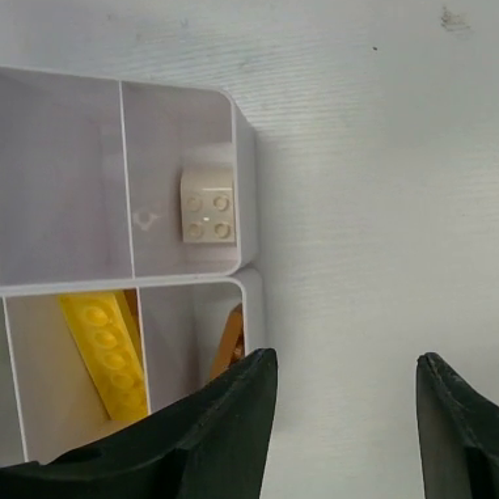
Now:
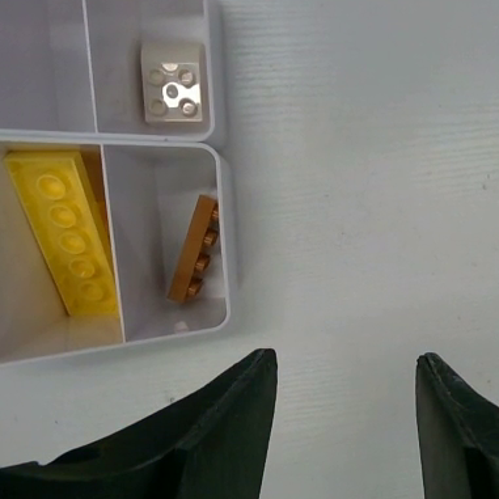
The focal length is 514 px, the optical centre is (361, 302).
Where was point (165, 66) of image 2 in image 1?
[202, 193]
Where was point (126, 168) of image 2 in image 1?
[161, 297]
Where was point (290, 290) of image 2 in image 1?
[316, 390]
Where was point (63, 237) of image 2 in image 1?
[106, 356]
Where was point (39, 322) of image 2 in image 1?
[82, 434]
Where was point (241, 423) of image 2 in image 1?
on the gripper
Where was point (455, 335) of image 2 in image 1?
hidden
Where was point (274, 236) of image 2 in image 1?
[302, 340]
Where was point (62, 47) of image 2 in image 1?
[113, 175]
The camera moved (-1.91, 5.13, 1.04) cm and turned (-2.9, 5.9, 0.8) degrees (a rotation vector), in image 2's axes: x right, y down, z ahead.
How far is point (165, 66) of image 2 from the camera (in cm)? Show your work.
Match in image 1: (202, 193)
Lens distortion: small
With the camera's turn undone = (202, 193) rotated by (2.9, -5.9, -0.8) degrees = (138, 163)
Shift in y = 163 − 66 = 97 px
Pixels from centre = 163 − 302 = -139 px
Depth = (focal length × move down − pixels from centre × move ahead) / shift = (514 × 5.13 − (-139) × 1.04) / 97 = (2636.82 − (-144.56)) / 97 = 2781.38 / 97 = 28.7 cm
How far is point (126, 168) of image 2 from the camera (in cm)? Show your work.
Match in image 1: (161, 297)
Lens distortion: small
With the camera's turn undone = (161, 297) rotated by (2.9, -5.9, -0.8) degrees = (97, 273)
Shift in y = 273 − 168 = 105 px
Pixels from centre = 273 − 302 = -29 px
Depth = (focal length × move down − pixels from centre × move ahead) / shift = (514 × 5.13 − (-29) × 1.04) / 105 = (2636.82 − (-30.16)) / 105 = 2666.98 / 105 = 25.4 cm
